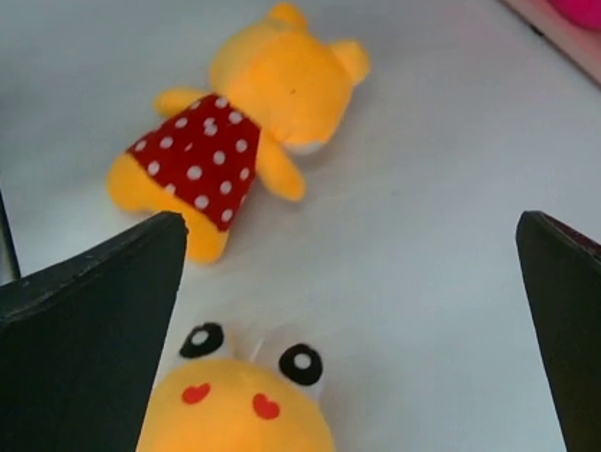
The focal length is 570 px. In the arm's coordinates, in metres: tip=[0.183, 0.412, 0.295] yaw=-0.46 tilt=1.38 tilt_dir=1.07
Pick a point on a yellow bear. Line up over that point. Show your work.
Yellow bear: at (282, 84)
Spot straight below the gripper: (273, 353)
Offset right in the image ≈ -0.011 m
Offset up in the image ≈ 0.174 m
Image right, in the arm's axes = (cos(yaw), sin(yaw)) = (cos(-0.46), sin(-0.46)) = (0.896, -0.444)
Image up, in the arm's axes = (-sin(yaw), cos(yaw)) = (0.444, 0.896)
Move = offset right · image right + offset up · image up = -0.011 · (0.896, -0.444) + 0.174 · (0.444, 0.896) = (0.067, 0.161) m
Goal = tip + move = (0.183, 0.412) + (0.067, 0.161) = (0.250, 0.573) m
Length of the move = √(0.067² + 0.161²) = 0.174 m
Lined up before the move (within 0.02 m)? 0.174 ≥ 0.02, so no
